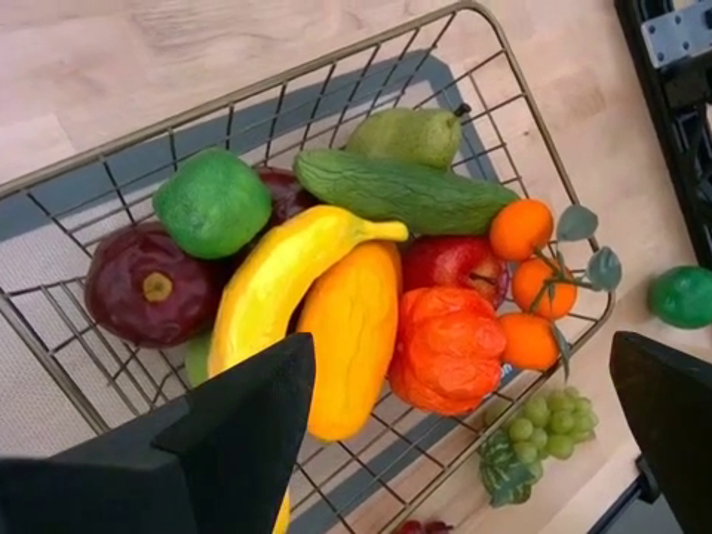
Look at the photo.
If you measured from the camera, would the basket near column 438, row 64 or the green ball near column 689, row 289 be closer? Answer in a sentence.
Of the basket near column 438, row 64 and the green ball near column 689, row 289, nearest the camera position is the basket.
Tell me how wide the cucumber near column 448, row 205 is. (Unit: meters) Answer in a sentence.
A gripper closing on the cucumber near column 448, row 205 needs an opening of about 0.036 m.
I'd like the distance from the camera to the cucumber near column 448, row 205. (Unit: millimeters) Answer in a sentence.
The distance between the lens and the cucumber near column 448, row 205 is 298 mm.
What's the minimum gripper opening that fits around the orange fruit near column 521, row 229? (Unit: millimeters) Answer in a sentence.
From the image, the width of the orange fruit near column 521, row 229 is estimated at 39 mm.
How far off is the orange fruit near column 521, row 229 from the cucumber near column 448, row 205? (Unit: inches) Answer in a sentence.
A string stretched from the cucumber near column 448, row 205 to the orange fruit near column 521, row 229 would measure 2.0 in.
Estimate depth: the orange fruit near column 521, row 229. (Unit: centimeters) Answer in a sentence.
The orange fruit near column 521, row 229 has a depth from the camera of 30.8 cm.
